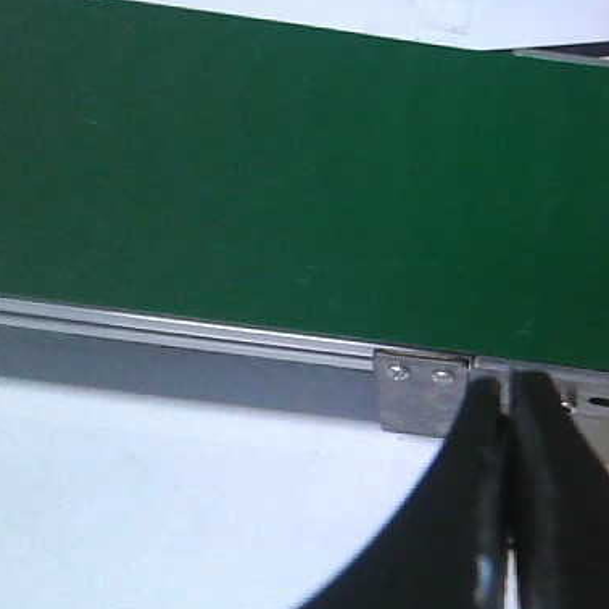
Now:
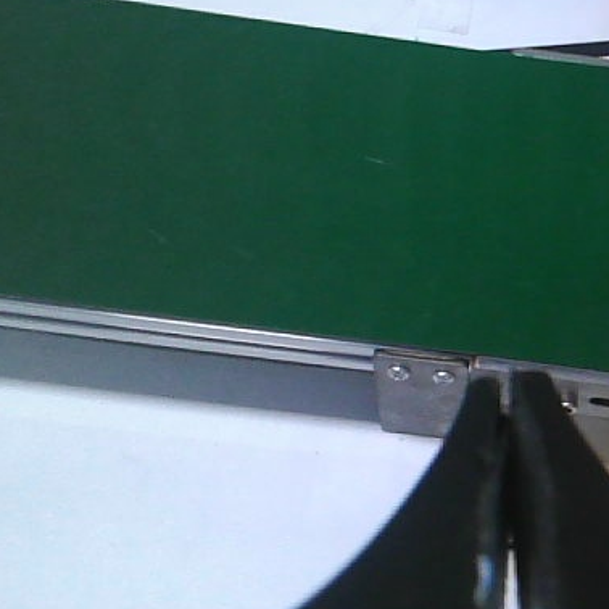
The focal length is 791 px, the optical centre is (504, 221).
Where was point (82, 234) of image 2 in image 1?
[84, 234]
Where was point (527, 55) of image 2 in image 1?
[528, 55]
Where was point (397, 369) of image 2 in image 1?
[396, 369]
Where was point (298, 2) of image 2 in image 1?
[299, 2]
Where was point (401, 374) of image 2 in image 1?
[401, 374]
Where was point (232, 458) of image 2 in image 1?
[233, 457]
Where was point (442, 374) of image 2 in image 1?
[441, 374]
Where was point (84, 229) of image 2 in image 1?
[86, 229]
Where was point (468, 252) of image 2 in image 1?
[468, 252]
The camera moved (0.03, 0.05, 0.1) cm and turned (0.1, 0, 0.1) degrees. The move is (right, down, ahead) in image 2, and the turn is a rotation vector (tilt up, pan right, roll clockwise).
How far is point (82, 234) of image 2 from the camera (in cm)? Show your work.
Same point in image 1: (84, 234)
Lens distortion: small
Corrected for the turn = (84, 234) rotated by (-0.1, 0, -0.1) degrees = (84, 236)
Disparity in x = 84 - 82 = 2 px, too small to triangulate
Estimated depth ≈ 28.3 cm
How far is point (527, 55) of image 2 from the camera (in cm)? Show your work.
Same point in image 1: (528, 55)
Lens distortion: small
Corrected for the turn = (528, 55) rotated by (-0.1, 0, -0.1) degrees = (528, 56)
Disparity in x = 528 - 527 = 1 px, too small to triangulate
Estimated depth ≈ 35.5 cm
